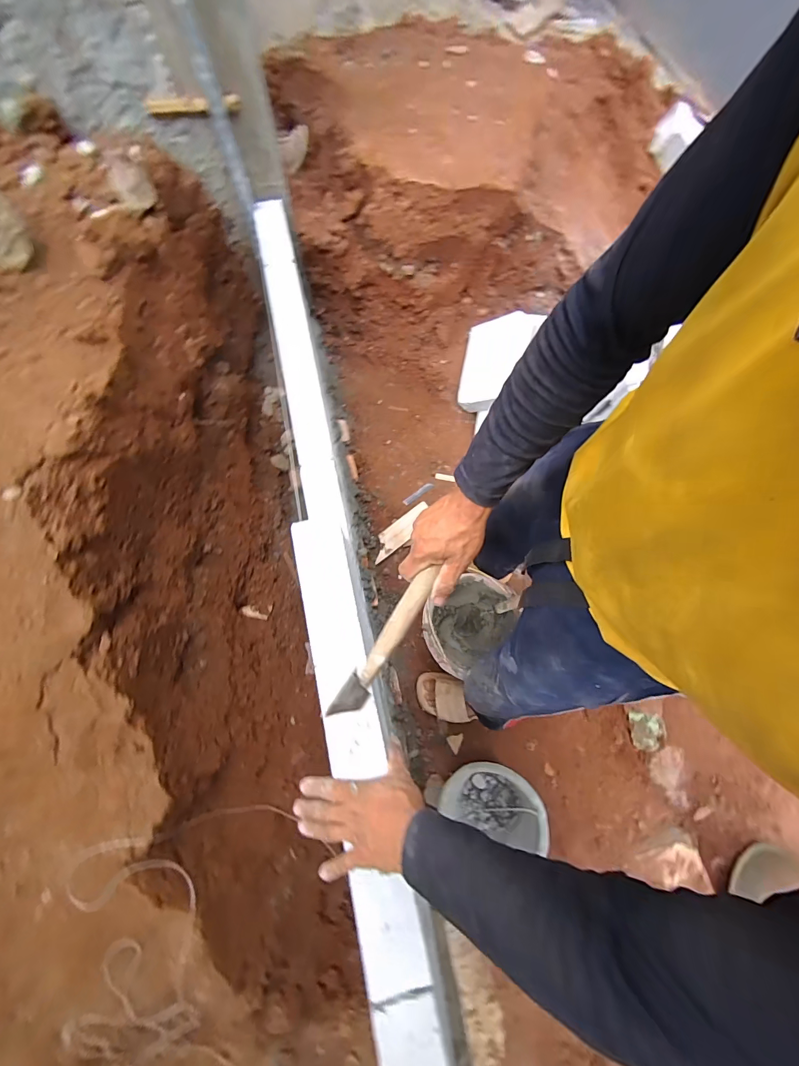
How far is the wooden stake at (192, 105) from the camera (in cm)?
88.4
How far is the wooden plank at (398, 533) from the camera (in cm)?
134.7
